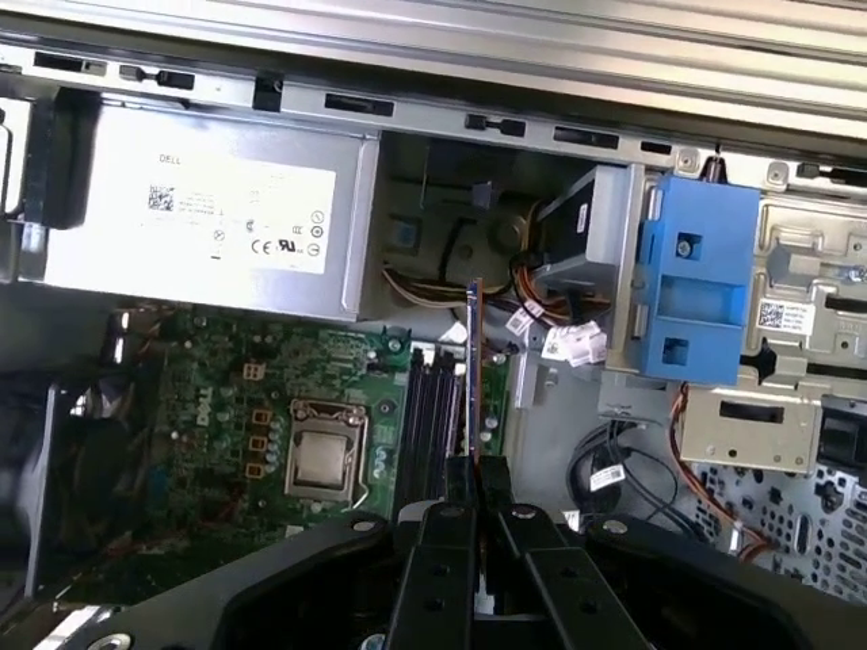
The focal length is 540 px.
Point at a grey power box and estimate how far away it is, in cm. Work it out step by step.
Position in the image: (212, 210)
Edges: (88, 194), (369, 228)
Apparent size = √((369 − 88)² + (228 − 194)²) = 283 px
Real size ≈ 11.5 cm
Depth = focal length × real size ÷ apparent size = 540 × 11.5 ÷ 283 = 21.9 cm
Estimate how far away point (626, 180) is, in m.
0.222
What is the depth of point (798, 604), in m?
0.081
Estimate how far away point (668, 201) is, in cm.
21.6
